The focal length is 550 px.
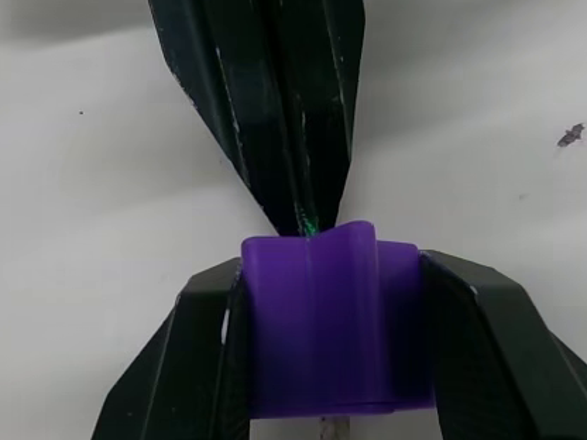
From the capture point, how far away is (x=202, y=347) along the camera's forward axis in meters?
0.068

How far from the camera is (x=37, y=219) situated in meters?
0.115

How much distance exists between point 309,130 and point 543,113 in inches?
2.46

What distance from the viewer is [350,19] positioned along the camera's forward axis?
93mm

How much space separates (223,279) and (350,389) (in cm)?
2.4

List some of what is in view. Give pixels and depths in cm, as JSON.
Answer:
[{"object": "purple block", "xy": [328, 316], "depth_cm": 8.3}]

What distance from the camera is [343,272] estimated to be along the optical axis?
0.083 metres

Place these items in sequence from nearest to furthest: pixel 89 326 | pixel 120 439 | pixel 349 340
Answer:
pixel 120 439 < pixel 349 340 < pixel 89 326

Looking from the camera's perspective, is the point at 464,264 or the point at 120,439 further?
the point at 464,264

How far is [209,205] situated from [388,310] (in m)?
0.046

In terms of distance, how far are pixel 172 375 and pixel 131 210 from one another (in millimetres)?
58

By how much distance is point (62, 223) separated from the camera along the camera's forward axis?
114mm

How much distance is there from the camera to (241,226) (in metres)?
0.114

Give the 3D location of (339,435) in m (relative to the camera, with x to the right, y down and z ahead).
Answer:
(0.008, 0.039, 0.099)

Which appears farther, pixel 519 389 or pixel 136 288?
pixel 136 288

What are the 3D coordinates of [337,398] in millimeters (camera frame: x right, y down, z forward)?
(6, 26, 79)

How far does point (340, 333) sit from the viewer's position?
8.1 cm

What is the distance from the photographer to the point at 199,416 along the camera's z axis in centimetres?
6.0
